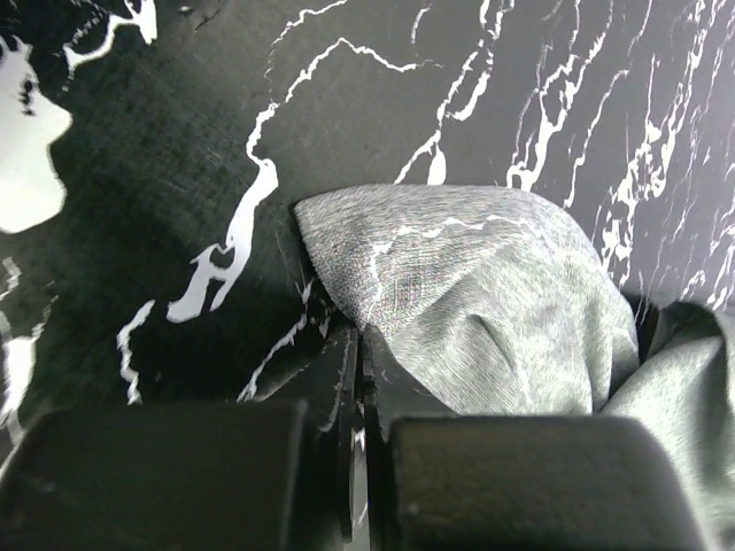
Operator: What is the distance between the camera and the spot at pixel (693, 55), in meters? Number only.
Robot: 0.320
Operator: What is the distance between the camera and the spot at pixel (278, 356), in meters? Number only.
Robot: 0.141
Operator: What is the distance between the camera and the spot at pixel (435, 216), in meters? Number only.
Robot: 0.163
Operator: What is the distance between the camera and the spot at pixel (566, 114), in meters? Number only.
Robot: 0.226
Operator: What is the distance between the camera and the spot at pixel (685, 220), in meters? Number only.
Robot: 0.349
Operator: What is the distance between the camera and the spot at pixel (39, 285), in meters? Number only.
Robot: 0.101
